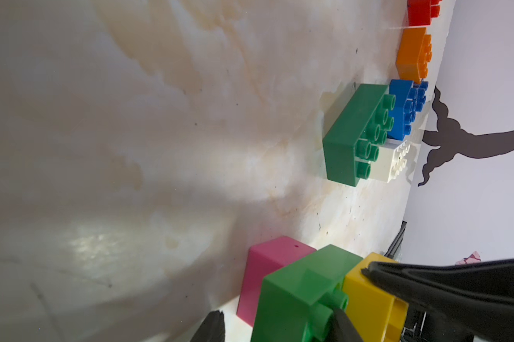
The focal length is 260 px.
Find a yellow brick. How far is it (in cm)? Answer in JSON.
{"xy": [376, 310], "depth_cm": 9.5}
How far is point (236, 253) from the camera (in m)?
0.103
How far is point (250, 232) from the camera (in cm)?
10.8
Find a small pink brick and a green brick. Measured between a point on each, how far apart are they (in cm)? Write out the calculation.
Small pink brick: at (273, 254), depth: about 11.0 cm
Green brick: at (301, 293), depth: about 8.5 cm
Offset in the image plane: about 1.1 cm
Depth offset = 11.0 - 8.5 = 2.5 cm
Total distance = sqrt(offset in the image plane^2 + depth offset^2) = sqrt(1.1^2 + 2.5^2) = 2.7 cm
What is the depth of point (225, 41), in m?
0.075
